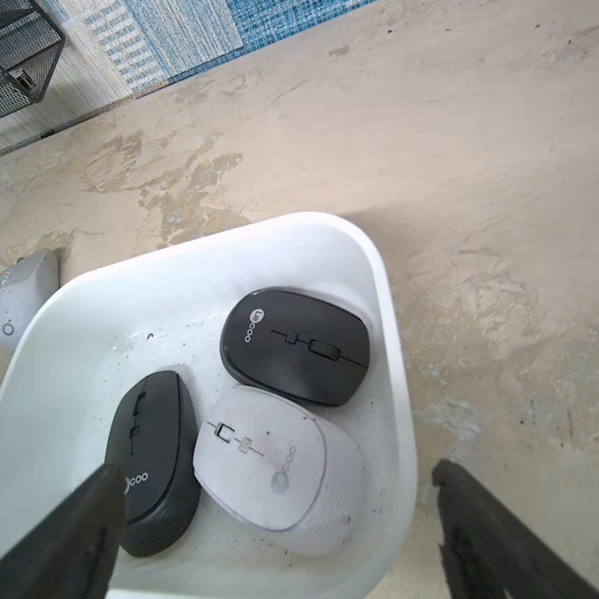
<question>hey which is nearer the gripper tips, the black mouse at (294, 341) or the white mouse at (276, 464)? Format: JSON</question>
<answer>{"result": "white mouse"}</answer>
